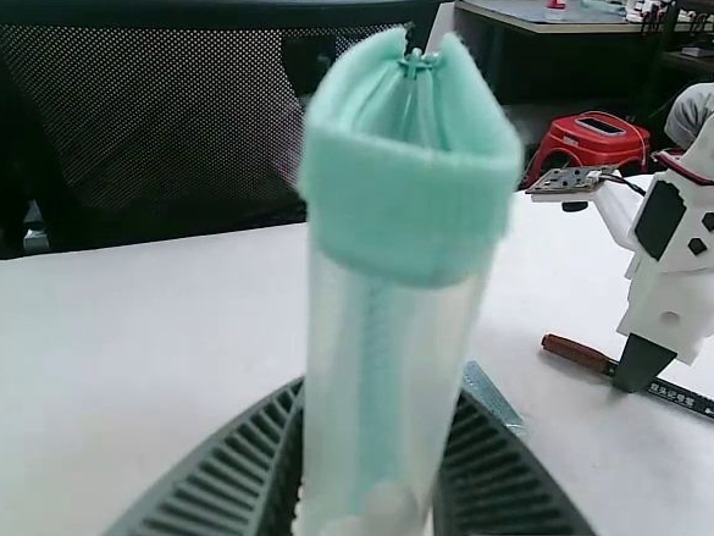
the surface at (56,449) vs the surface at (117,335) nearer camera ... the surface at (56,449)
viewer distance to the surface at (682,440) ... 28.1 centimeters
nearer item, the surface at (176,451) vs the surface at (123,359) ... the surface at (176,451)
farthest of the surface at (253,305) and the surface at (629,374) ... the surface at (253,305)
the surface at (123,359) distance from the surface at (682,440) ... 31.7 centimeters
